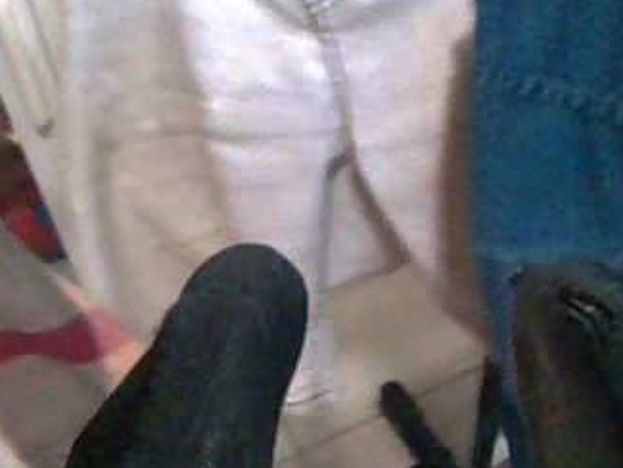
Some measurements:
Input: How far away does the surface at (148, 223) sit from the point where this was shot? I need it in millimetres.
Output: About 474 millimetres.
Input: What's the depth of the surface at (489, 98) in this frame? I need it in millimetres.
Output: Estimated at 346 millimetres.
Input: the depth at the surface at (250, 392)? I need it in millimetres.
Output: Roughly 71 millimetres.
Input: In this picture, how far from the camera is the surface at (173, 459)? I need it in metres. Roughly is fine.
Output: 0.06 metres, roughly.
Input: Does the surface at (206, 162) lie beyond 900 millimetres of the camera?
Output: no
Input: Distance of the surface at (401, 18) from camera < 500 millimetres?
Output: yes
